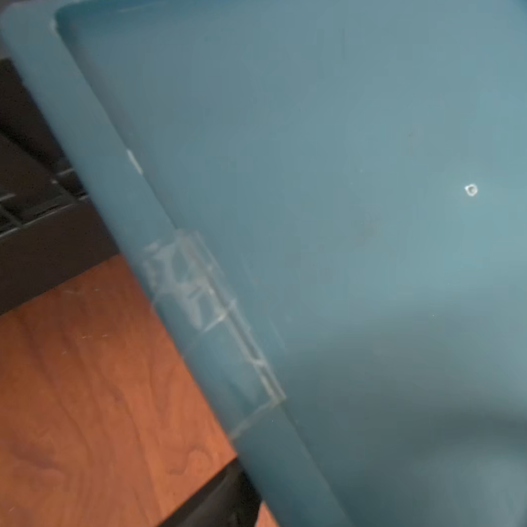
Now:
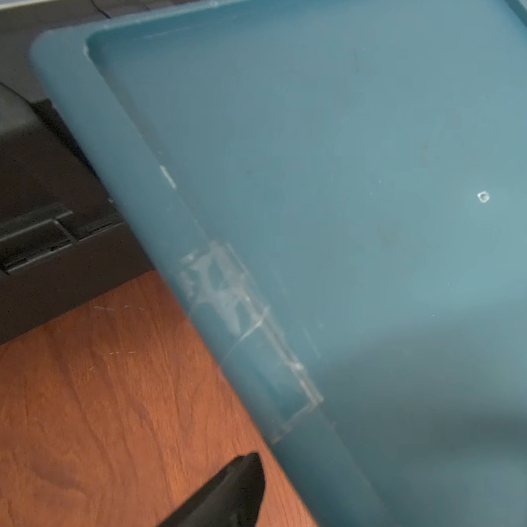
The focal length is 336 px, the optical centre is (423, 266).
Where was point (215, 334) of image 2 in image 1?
moved
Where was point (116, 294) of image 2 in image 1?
[85, 278]
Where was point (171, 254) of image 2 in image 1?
moved
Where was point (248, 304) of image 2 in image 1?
moved
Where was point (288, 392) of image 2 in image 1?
moved
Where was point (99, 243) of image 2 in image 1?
[51, 226]
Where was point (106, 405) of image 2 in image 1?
[80, 389]
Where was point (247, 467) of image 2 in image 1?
on the gripper
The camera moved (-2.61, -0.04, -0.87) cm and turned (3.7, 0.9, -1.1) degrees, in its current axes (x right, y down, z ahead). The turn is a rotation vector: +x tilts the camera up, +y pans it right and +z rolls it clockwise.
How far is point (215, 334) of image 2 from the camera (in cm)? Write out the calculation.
In image 1: it moved, so can't triangulate
Estimated depth ≈ 7.9 cm
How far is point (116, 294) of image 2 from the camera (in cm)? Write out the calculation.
In image 1: (85, 278)
Lens distortion: small
With the camera's turn undone = (85, 278) rotated by (-3.7, -0.9, 1.1) degrees = (72, 293)
Disparity in x = 72 - 116 = -44 px
Pixels from centre = 72 - 423 = -351 px
Depth = (focal length × move right - pixels from centre × move ahead) / disparity = (336 × (-2.61) - (-351) × (-0.87)) / (-44) = (-876.96 - 305.37) / (-44) = -1182.33 / (-44) = 26.9 cm
